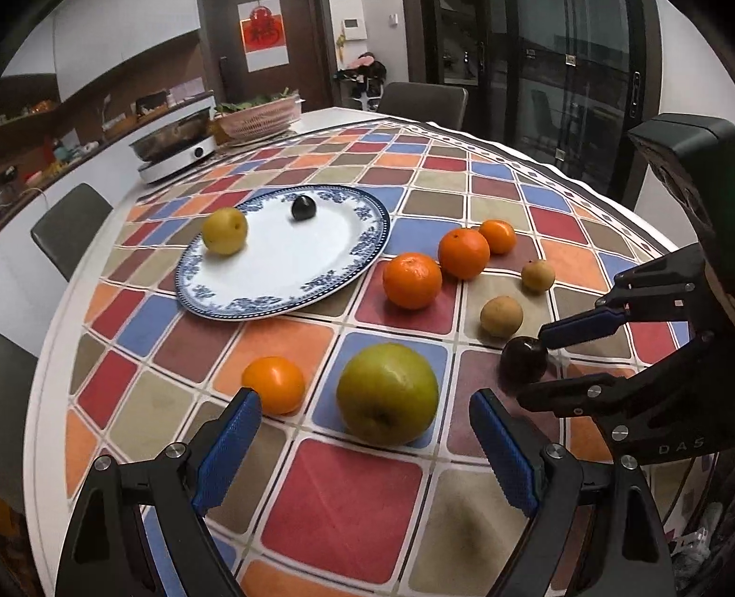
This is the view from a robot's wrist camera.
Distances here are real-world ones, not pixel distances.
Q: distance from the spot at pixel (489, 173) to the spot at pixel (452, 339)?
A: roughly 32.3 cm
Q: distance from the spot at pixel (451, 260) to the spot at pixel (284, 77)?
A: roughly 245.1 cm
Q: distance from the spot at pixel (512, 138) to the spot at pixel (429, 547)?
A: roughly 167.1 cm
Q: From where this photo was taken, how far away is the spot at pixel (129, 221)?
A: roughly 42.9 cm
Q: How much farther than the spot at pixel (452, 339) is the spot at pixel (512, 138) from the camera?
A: roughly 105.3 cm
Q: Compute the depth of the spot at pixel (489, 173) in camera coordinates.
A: roughly 38.3 cm
